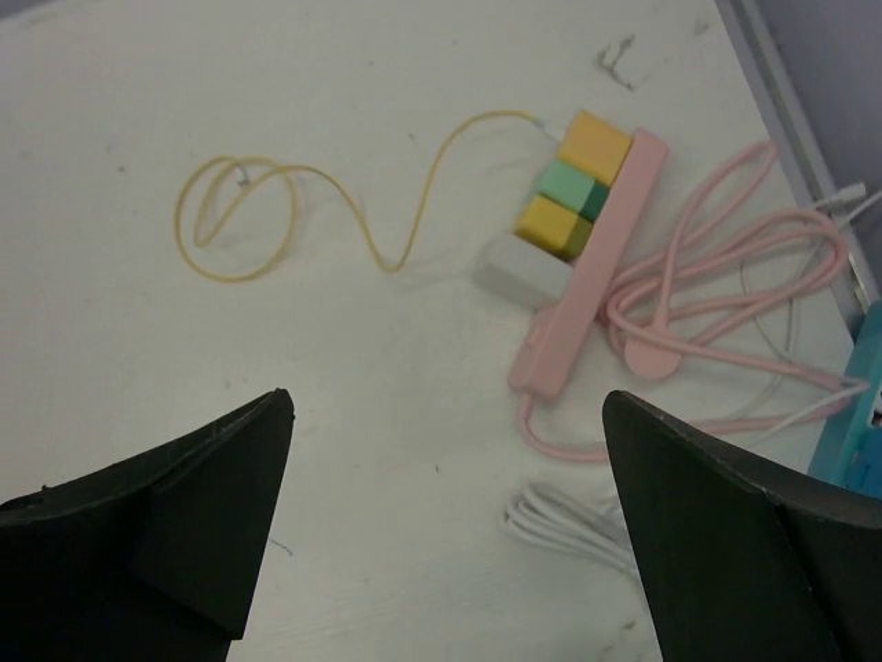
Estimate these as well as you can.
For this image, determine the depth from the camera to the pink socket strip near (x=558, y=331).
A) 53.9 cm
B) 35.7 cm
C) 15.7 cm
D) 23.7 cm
B
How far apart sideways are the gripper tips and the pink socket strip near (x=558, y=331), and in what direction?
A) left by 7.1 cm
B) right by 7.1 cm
B
